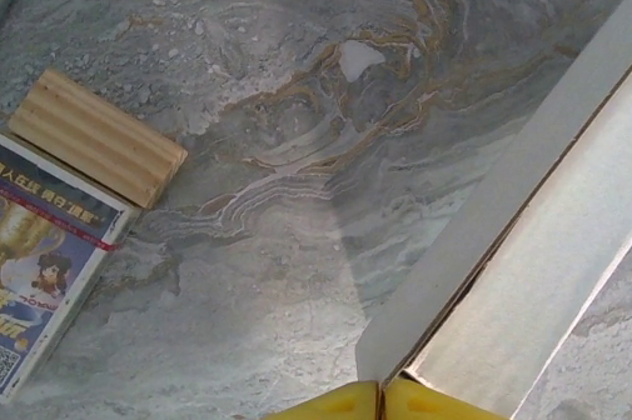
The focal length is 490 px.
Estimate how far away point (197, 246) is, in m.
0.22
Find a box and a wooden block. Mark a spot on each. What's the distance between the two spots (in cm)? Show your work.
Box: pixel (44, 228), depth ≈ 18.7 cm
Wooden block: pixel (63, 119), depth ≈ 19.2 cm
Offset in the image plane ≈ 4.3 cm
Depth offset = 19.2 − 18.7 = 0.5 cm
Distance = √(offset in the image plane² + depth offset²) = √(4.3² + 0.5²) = 4.3 cm
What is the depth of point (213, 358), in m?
0.22
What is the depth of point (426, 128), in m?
0.24
